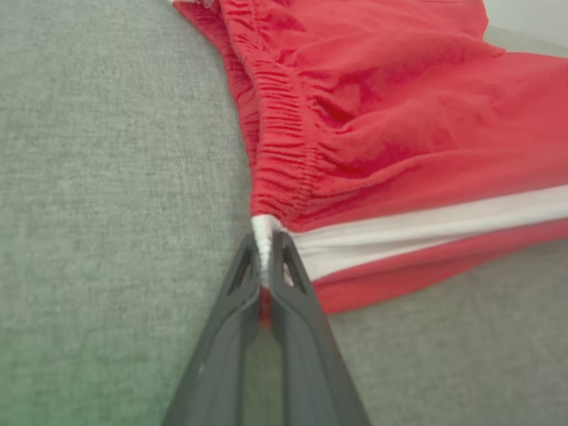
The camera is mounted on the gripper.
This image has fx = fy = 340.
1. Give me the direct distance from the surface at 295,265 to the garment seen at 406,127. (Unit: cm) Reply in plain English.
From the surface at 295,265 to the garment seen at 406,127 it is 9.7 cm.
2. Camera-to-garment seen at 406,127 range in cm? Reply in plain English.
From the lens, the garment seen at 406,127 is about 15.7 cm away.
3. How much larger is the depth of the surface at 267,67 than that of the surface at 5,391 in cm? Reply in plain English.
Depth-wise, the surface at 267,67 exceeds the surface at 5,391 by 8.9 cm.
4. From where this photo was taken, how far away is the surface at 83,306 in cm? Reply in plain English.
The camera is separated from the surface at 83,306 by 8.7 cm.
